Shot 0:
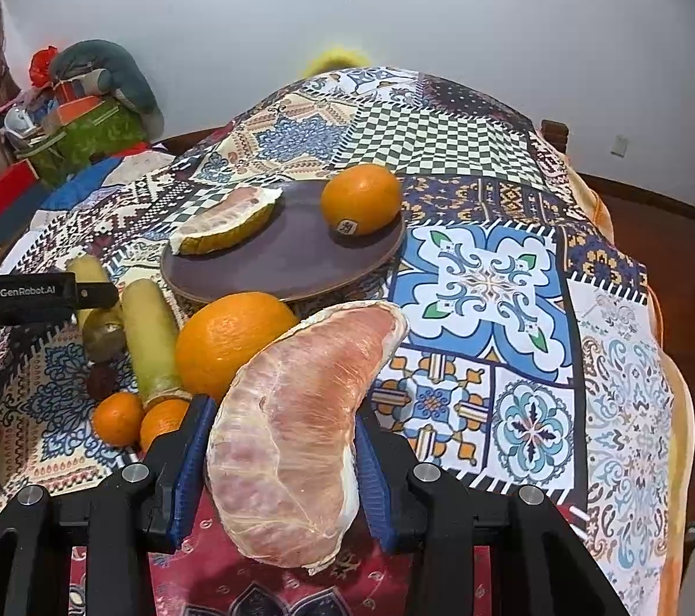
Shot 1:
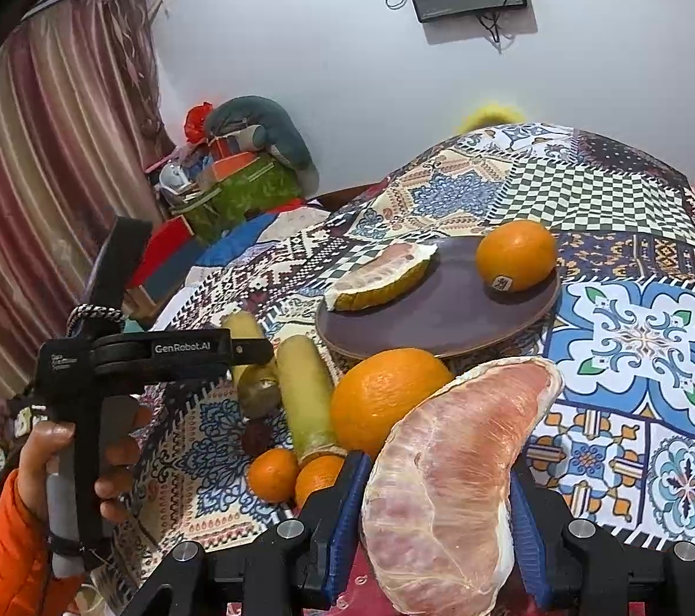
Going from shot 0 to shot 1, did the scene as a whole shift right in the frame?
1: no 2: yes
2
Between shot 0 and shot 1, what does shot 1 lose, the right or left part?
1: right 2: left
1
